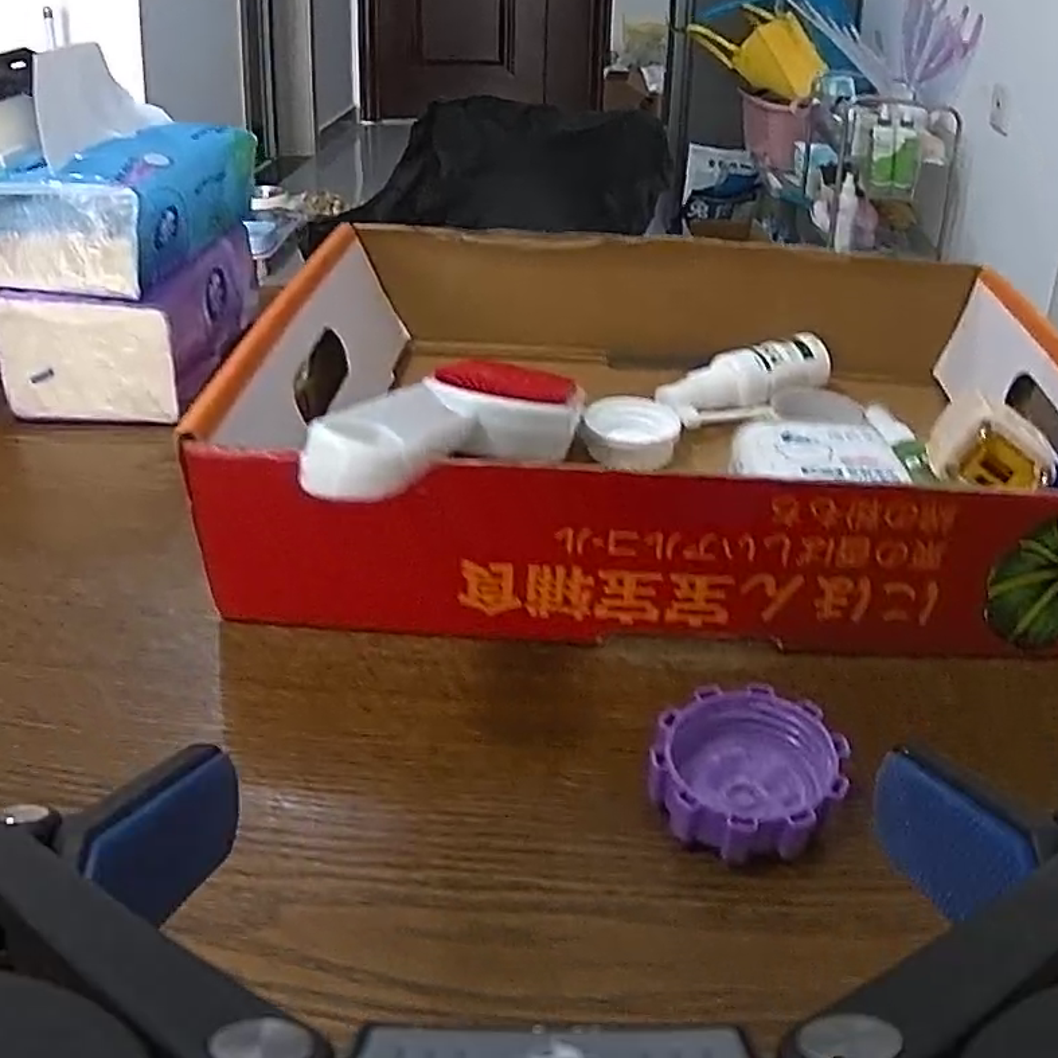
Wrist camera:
(1) Which side of the image, right or left, is farther from the purple ridged cap at pixel <748, 772>?
a) left b) right
Solution: a)
(2) Scanning this image left to right, as in English, would you reach the purple ridged cap at pixel <748, 772> before or after the centre?
a) after b) before
Solution: a)
